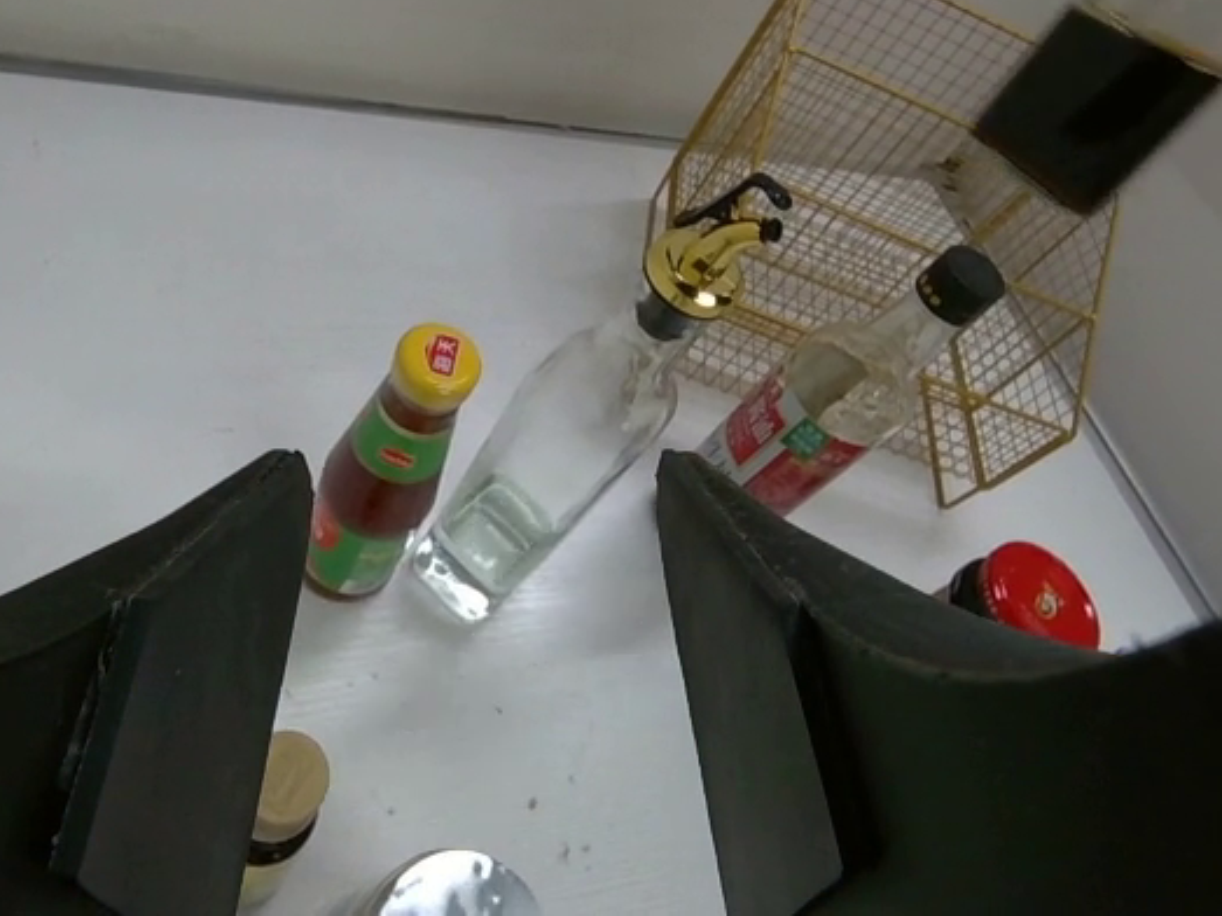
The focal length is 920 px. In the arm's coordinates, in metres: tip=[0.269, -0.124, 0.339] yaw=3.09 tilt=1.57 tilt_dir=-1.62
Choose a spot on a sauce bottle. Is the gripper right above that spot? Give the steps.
Sauce bottle: pixel (379, 482)
Going straight down, the gripper lands at: (307, 765)
Offset right in the picture ≈ 0.018 m
Offset up in the picture ≈ 0.120 m
Picture right, in the arm's axes = (cos(yaw), sin(yaw)) = (cos(3.09), sin(3.09)) = (-0.999, 0.052)
Picture up, in the arm's axes = (-sin(yaw), cos(yaw)) = (-0.052, -0.999)
Move = offset right · picture right + offset up · picture up = 0.018 · (-0.999, 0.052) + 0.120 · (-0.052, -0.999) = (-0.024, -0.119) m
New position = tip + move = (0.269, -0.124) + (-0.024, -0.119) = (0.245, -0.243) m
Distance to move = √((-0.024)² + (-0.119)²) = 0.121 m
Lined up (within 0.02 m)? 0.121 ≥ 0.02, so no
